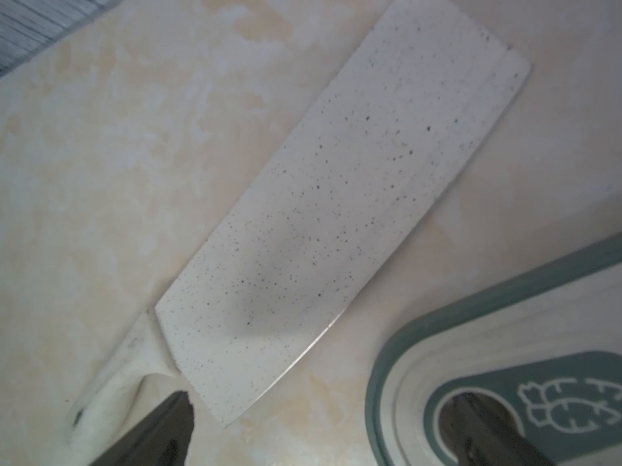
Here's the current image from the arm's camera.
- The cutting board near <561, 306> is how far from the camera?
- 8.5 centimetres
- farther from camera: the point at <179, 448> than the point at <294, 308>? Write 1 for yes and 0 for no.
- 0
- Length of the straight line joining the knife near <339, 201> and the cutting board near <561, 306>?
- 8.8 centimetres
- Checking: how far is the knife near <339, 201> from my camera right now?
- 11.5 centimetres
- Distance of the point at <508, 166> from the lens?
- 9.1 centimetres
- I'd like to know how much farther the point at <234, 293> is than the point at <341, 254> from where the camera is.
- 2.2 centimetres
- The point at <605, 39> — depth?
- 8.1 centimetres
